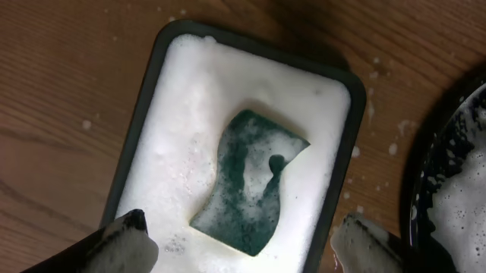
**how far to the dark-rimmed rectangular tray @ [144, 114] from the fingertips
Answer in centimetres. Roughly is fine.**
16 cm

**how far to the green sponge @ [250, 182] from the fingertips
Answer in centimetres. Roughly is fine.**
12 cm

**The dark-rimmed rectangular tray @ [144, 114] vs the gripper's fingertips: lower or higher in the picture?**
higher

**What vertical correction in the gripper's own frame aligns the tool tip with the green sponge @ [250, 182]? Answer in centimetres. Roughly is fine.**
6 cm down

